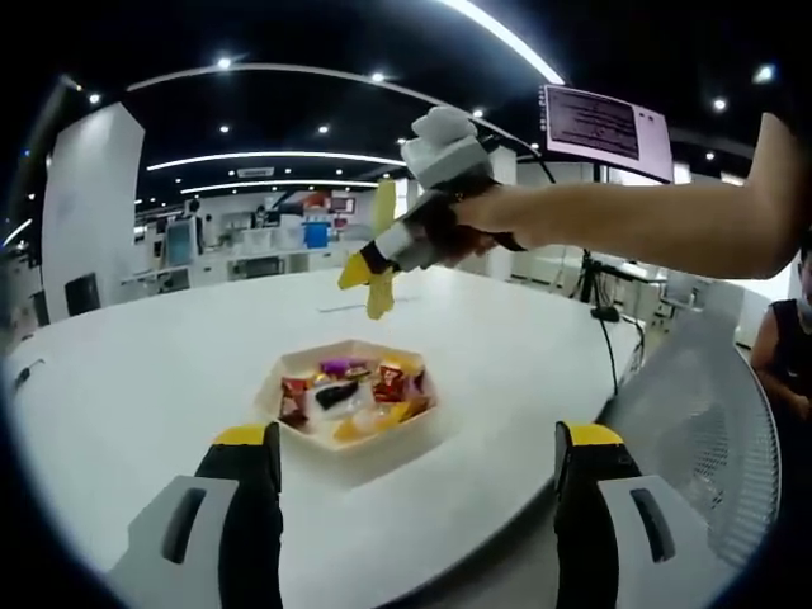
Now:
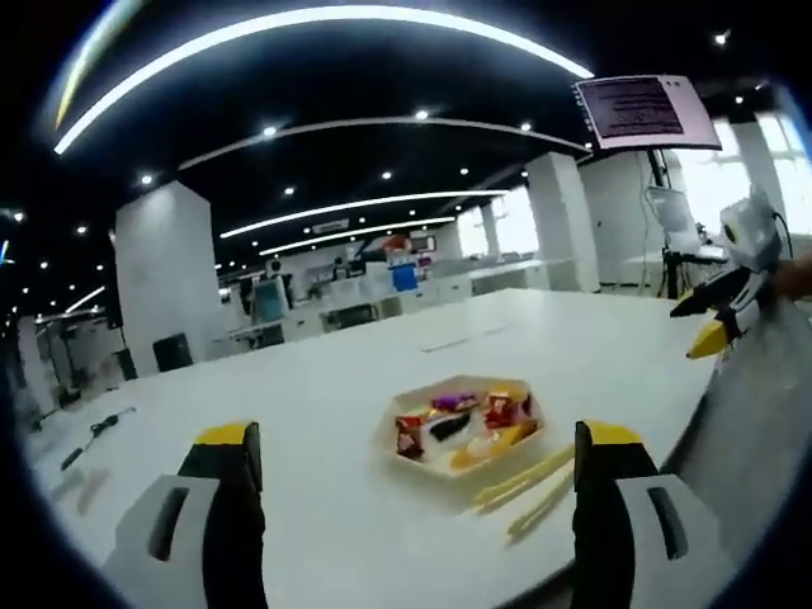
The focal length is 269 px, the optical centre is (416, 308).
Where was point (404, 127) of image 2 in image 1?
[356, 85]
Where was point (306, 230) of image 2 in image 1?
[231, 172]
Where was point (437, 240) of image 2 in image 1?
[356, 203]
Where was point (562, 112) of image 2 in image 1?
[519, 108]
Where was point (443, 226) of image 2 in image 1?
[366, 191]
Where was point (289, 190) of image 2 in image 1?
[225, 129]
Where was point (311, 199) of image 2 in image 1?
[243, 142]
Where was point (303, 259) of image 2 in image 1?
[222, 203]
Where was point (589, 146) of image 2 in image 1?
[535, 147]
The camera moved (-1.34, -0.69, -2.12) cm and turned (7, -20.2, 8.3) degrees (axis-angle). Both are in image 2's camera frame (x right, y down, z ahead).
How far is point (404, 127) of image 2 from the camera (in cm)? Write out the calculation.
In image 1: (356, 85)
Lens distortion: too large to triangulate
Depth ~ 281.0 cm
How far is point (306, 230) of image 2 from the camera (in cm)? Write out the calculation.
In image 1: (231, 172)
Lens distortion: too large to triangulate
Depth ~ 499.6 cm
